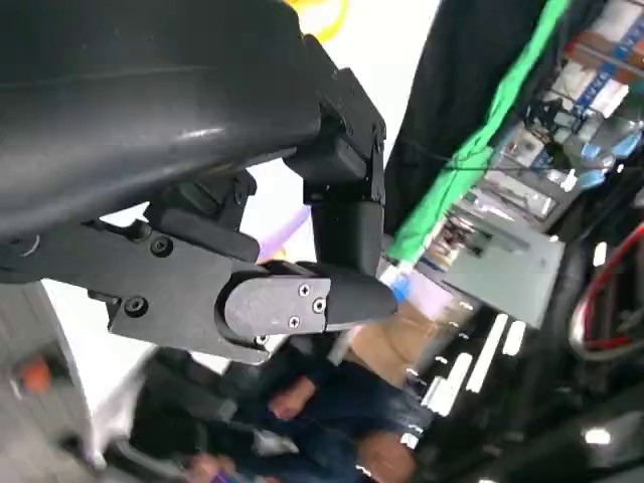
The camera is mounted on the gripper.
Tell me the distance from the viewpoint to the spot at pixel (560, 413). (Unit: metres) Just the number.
3.27
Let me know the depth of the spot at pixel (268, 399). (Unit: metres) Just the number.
1.51
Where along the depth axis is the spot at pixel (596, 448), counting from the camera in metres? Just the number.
2.65
